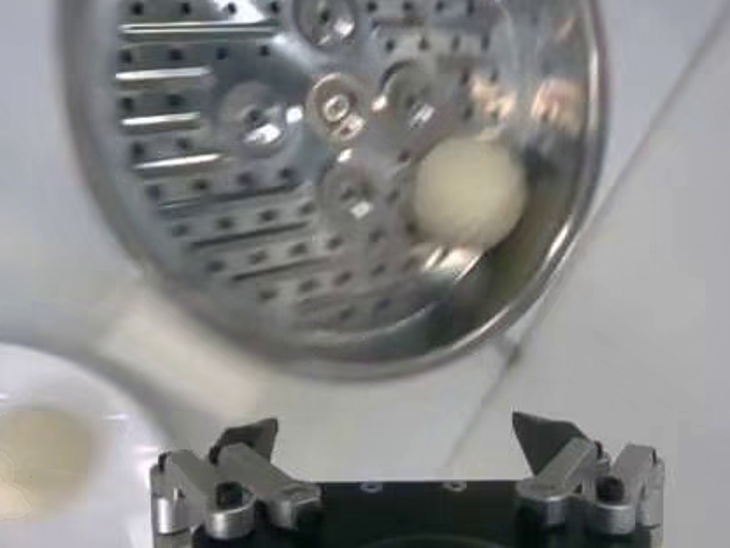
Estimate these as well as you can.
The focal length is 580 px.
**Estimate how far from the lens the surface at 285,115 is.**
34.7 cm.

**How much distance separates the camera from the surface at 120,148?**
31.5 cm.

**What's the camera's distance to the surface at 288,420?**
50.7 cm.

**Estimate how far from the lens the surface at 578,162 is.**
35.8 cm.

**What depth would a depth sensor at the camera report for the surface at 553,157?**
37.0 cm.

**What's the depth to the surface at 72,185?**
43.0 cm.

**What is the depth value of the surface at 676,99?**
65.9 cm.

